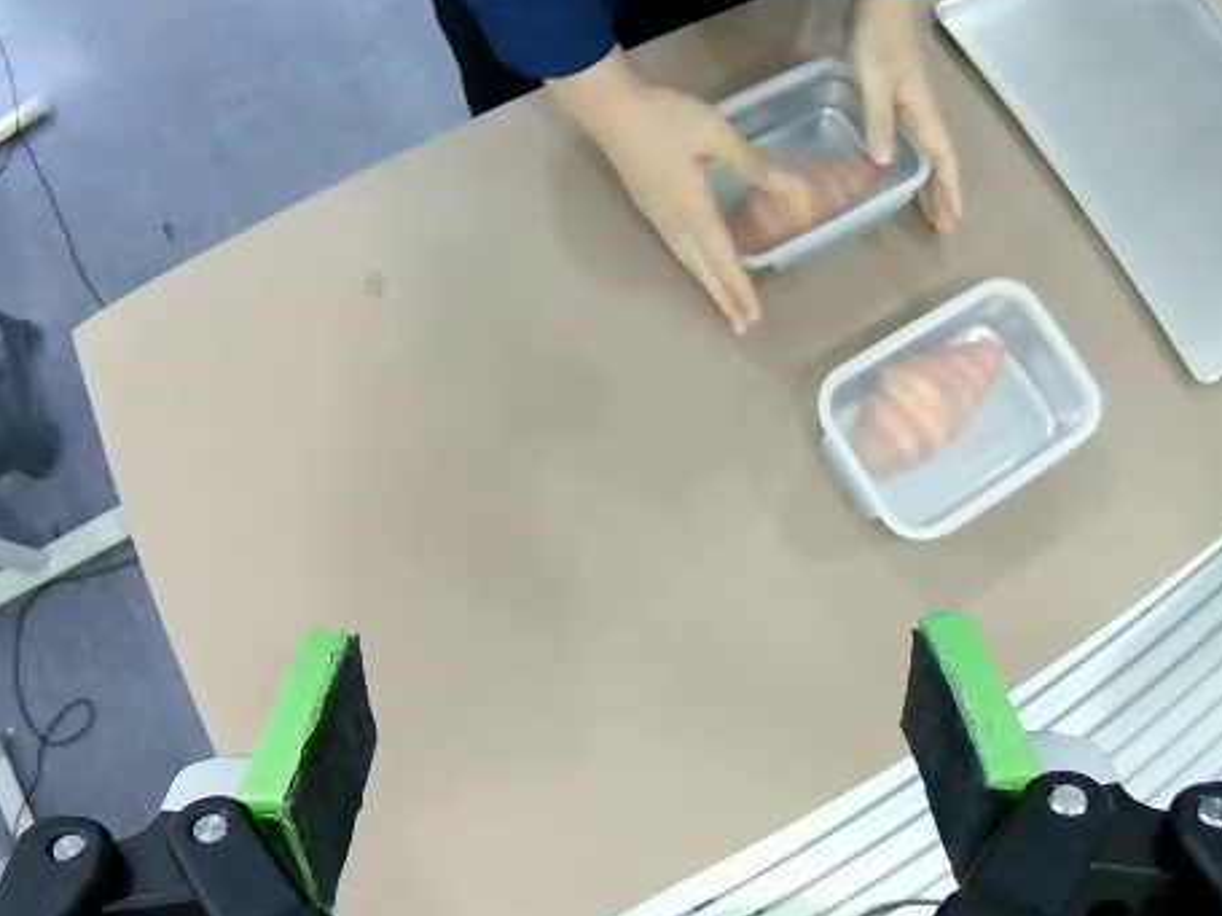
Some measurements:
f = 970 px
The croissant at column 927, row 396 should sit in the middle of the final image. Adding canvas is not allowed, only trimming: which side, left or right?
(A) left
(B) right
(A) left

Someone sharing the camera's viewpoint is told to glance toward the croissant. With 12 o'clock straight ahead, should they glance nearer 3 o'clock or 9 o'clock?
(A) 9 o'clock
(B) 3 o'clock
(B) 3 o'clock

